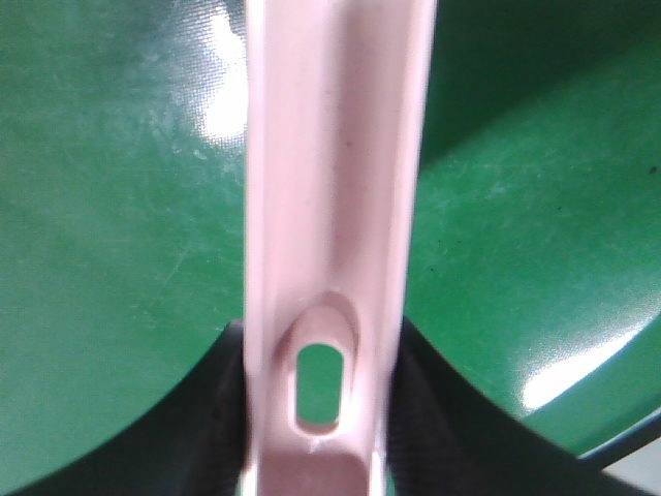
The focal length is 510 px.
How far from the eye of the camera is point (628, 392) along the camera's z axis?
233 millimetres

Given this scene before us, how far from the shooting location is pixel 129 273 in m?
0.22

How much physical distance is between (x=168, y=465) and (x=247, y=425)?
12 mm

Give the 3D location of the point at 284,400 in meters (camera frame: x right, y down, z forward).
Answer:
(-0.005, 0.028, 0.081)

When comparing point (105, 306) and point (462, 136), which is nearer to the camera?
point (462, 136)

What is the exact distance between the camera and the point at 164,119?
0.18 metres

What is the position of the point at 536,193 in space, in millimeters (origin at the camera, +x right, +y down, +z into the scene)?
(76, -11, 178)

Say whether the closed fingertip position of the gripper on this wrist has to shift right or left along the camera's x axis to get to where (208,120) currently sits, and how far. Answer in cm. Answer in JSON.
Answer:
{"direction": "left", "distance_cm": 3.8}

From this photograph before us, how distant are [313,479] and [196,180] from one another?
0.12 meters

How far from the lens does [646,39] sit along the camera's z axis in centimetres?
14.6

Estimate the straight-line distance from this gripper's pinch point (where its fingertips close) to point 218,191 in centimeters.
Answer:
9.2

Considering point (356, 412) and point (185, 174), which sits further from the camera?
point (185, 174)

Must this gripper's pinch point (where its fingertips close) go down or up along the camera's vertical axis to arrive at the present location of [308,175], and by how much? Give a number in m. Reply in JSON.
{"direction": "up", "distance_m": 0.041}

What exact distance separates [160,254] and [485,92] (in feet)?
0.46

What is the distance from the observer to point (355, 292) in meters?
0.11

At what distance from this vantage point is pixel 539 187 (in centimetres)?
17.6

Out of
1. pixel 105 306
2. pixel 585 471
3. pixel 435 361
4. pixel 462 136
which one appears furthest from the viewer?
pixel 105 306

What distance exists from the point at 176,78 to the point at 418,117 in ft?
0.32

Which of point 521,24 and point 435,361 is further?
point 521,24

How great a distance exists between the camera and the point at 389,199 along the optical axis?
10.6 centimetres

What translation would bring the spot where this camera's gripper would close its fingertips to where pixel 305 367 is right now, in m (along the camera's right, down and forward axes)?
(-0.005, 0.030, 0.097)

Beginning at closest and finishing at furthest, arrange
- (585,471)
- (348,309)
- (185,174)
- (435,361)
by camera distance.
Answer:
(585,471) < (435,361) < (348,309) < (185,174)

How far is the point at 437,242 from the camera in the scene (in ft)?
0.64

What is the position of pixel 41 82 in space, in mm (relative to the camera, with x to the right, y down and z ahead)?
(-94, -49, 175)

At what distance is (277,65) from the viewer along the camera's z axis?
3.93 inches

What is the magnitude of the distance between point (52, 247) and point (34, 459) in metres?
0.19

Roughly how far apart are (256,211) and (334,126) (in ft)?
0.09
